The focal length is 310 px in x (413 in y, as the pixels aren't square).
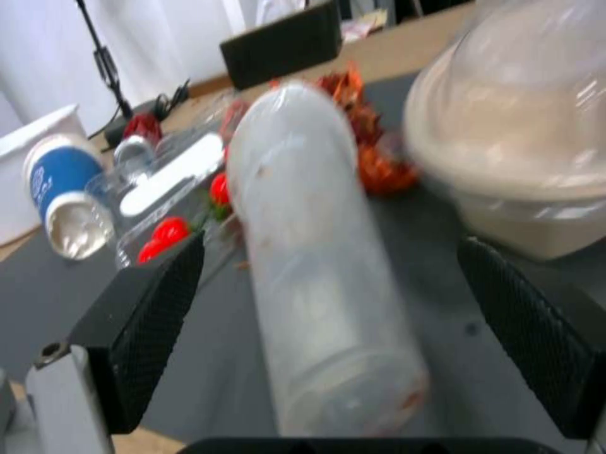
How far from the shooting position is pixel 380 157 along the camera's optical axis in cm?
24.7

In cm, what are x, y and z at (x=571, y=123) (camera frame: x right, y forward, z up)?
(10.8, 12.2, 3.1)

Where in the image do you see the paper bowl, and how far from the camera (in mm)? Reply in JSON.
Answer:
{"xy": [524, 152], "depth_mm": 128}

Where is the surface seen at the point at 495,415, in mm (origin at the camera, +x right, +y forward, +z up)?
(82, 130, -61)

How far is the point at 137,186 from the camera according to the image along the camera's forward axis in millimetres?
356

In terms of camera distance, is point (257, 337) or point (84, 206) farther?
point (84, 206)

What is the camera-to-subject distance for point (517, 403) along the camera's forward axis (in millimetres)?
130

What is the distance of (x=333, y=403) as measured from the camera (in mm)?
109

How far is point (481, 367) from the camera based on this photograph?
0.145m

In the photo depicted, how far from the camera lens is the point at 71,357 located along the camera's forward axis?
0.219ft

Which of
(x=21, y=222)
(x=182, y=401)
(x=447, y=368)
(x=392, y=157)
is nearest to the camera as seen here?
(x=447, y=368)

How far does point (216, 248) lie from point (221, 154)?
0.144 metres

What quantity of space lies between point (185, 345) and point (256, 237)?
106 millimetres

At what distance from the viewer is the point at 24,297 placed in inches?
13.28

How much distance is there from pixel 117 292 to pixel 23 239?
0.523 metres

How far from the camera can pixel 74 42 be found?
869 mm

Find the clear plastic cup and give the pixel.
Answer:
(315, 253)

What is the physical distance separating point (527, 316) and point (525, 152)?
67 millimetres

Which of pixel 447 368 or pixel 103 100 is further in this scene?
pixel 103 100
